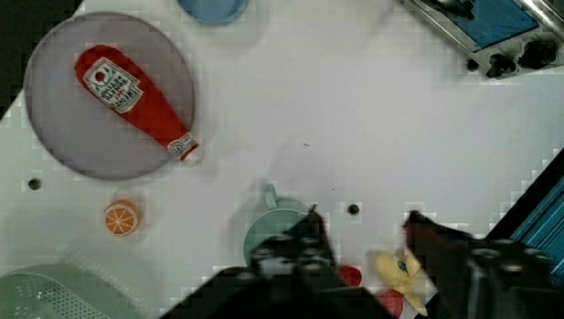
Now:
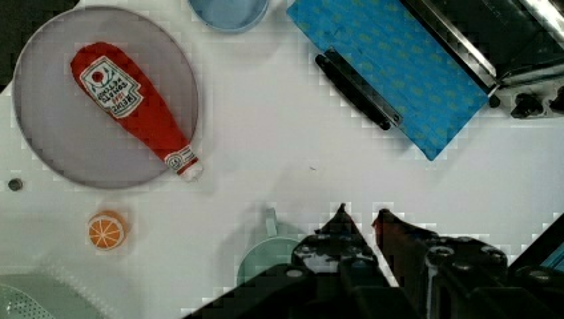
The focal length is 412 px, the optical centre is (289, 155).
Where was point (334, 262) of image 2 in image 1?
on the gripper
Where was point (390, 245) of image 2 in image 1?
on the gripper
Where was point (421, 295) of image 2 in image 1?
on the gripper
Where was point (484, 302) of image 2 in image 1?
on the gripper
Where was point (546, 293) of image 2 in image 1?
on the gripper
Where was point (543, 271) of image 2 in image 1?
on the gripper
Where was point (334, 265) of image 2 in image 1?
on the gripper
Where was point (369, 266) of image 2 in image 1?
on the gripper
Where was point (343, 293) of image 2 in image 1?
on the gripper
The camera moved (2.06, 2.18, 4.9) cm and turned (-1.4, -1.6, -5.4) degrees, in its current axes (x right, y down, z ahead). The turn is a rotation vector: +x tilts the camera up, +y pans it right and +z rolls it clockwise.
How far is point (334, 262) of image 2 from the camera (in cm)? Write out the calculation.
Match in image 1: it moves with the camera, so can't triangulate
Estimated depth ≈ 11.7 cm
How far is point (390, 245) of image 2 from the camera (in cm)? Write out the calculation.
Match in image 1: it moves with the camera, so can't triangulate
Estimated depth ≈ 14.7 cm
